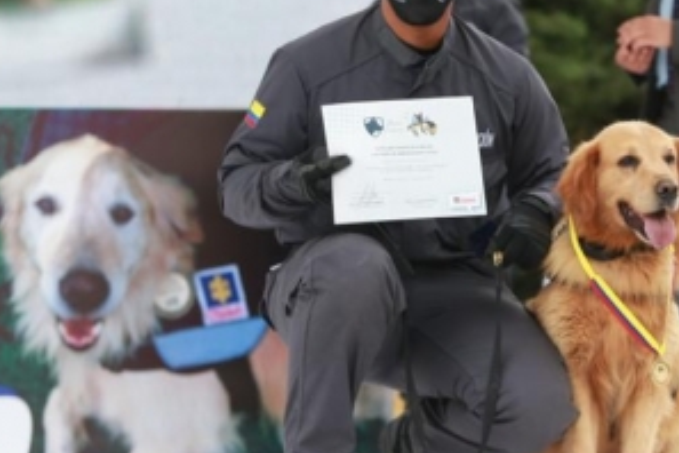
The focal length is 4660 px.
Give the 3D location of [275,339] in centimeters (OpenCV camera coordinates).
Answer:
(-20, 35, 1428)

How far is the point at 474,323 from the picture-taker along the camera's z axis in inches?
355

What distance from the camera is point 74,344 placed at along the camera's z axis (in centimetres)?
1405

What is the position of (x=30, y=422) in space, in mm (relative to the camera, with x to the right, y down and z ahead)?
(-919, 582, 13918)

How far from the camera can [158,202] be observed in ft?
46.7

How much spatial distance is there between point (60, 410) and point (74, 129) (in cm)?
87

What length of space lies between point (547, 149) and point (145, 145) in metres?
5.01

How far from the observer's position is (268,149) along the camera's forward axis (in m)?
8.96

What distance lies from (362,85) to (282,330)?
50cm

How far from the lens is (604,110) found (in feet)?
130

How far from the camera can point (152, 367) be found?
1415 cm

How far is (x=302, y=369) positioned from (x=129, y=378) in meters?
5.63

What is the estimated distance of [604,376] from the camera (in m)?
8.95

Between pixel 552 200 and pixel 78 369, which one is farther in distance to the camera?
pixel 78 369

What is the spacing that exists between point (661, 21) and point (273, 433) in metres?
2.41

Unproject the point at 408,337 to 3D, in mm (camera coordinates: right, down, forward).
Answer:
(134, 217, 9098)

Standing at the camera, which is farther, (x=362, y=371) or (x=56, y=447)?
(x=56, y=447)

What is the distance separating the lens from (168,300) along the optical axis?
559 inches

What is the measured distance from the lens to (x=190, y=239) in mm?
14240

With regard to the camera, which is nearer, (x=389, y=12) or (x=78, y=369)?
(x=389, y=12)

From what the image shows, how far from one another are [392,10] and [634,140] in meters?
0.55
